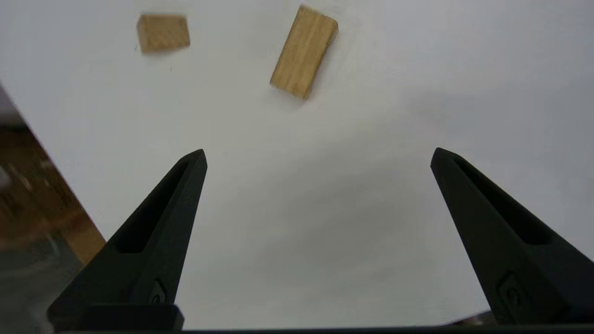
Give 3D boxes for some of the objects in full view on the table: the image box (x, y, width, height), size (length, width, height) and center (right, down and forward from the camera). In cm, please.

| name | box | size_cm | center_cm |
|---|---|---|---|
| wooden block | [137, 14, 53, 39] | [3.7, 2.8, 2.1] | [-11.2, -11.1, 25.1] |

